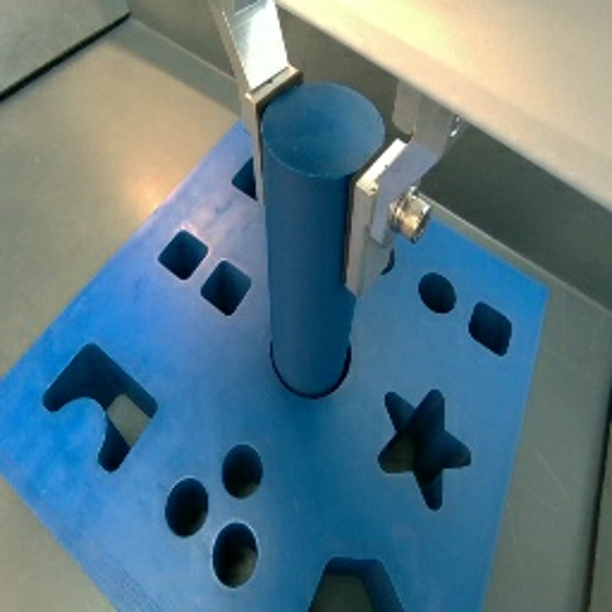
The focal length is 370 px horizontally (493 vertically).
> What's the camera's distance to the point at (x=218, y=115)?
36.2 cm
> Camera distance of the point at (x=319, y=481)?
17.1 cm
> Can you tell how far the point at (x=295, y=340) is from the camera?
15.7 cm
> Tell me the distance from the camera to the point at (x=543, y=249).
29.8 cm
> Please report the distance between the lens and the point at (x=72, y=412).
17.8 cm
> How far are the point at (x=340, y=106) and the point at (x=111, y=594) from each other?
16.4 cm
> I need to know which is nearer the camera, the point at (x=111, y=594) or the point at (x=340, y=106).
The point at (x=340, y=106)
